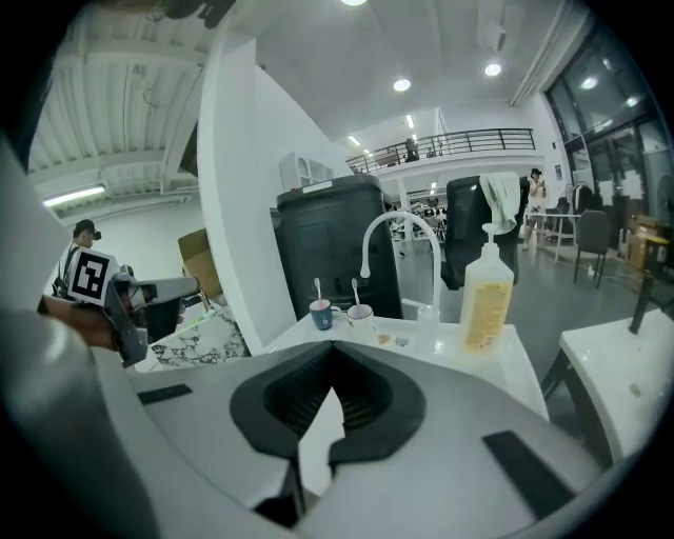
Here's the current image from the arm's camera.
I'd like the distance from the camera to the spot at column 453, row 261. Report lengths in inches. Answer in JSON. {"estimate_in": 31.1}
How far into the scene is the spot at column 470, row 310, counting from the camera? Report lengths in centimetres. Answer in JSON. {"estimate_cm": 27.9}
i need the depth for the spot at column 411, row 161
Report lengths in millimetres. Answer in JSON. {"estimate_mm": 4499}
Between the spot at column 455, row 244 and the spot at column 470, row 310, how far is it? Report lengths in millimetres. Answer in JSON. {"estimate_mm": 665}
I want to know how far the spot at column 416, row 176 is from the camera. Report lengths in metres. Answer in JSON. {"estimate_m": 4.472}
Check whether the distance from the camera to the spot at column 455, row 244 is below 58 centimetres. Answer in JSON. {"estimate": false}
